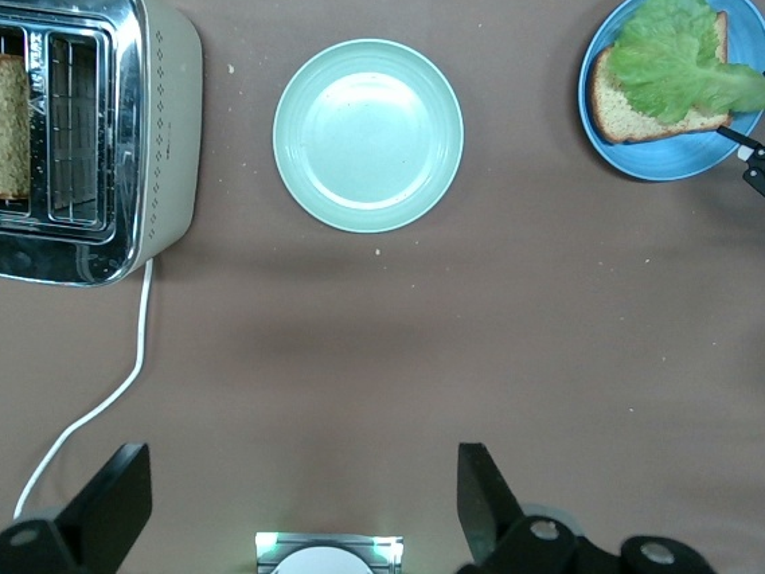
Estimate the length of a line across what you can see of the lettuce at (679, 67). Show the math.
Physical size ≈ 13.3 cm
Edges: (636, 9), (714, 113)
Apparent size = sqrt((714 - 636)^2 + (113 - 9)^2) = 130 px
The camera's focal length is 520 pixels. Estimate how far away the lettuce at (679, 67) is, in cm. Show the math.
Distance from the camera = focal length * physical size / apparent size = 520 * 13.3 / 130 = 53.2 cm
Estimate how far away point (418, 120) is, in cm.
55.6
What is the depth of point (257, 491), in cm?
67.6
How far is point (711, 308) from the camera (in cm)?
61.5
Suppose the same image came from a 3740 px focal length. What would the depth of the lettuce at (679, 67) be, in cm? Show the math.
Distance from the camera = focal length * physical size / apparent size = 3740 * 13.3 / 130 = 382.6 cm
